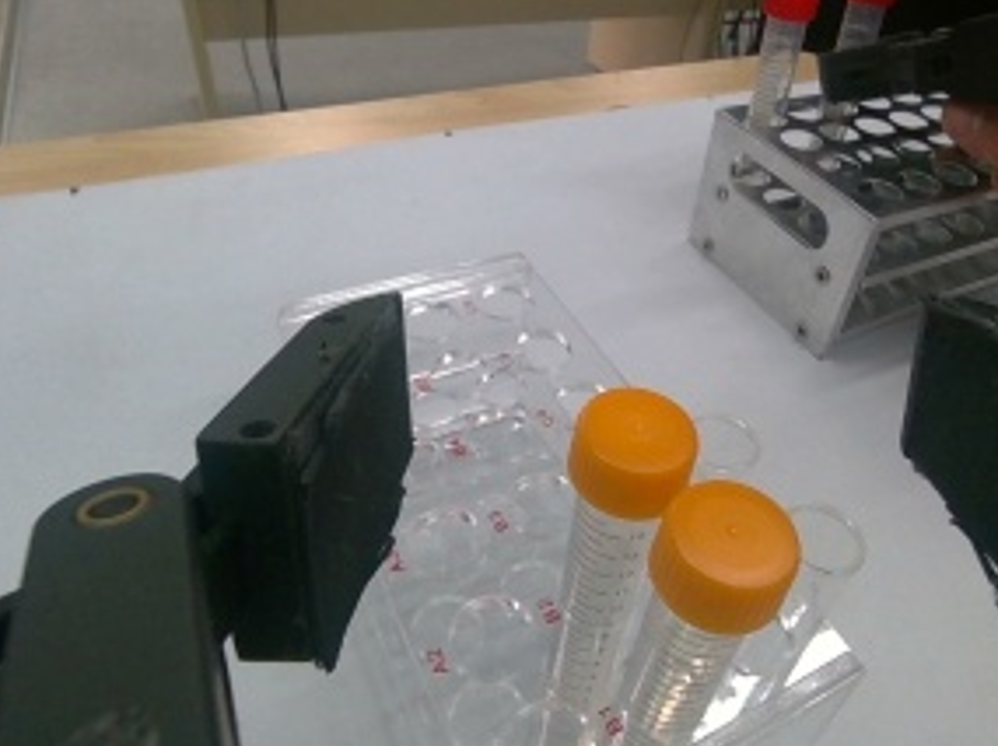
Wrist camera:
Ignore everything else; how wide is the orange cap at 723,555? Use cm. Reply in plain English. It's about 1.9cm across.
